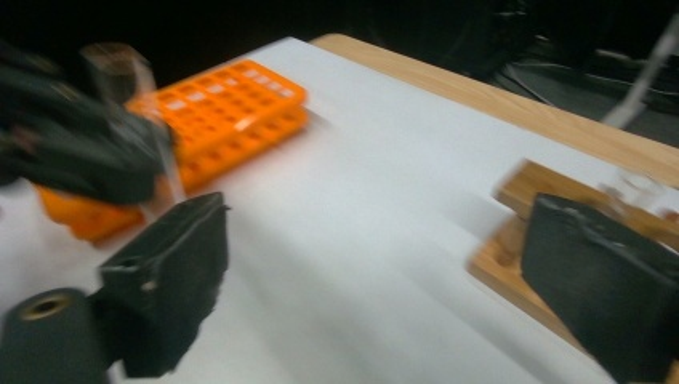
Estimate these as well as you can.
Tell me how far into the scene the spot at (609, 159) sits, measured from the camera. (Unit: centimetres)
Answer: Close to 35.2 centimetres.
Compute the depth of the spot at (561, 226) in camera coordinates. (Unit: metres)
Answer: About 0.074 metres.
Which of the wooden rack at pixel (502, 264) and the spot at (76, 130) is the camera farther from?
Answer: The wooden rack at pixel (502, 264) is more distant.
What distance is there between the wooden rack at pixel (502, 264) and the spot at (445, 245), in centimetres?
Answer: Roughly 4.4 centimetres.
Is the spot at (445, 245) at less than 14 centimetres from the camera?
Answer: no
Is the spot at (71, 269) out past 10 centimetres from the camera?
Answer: yes
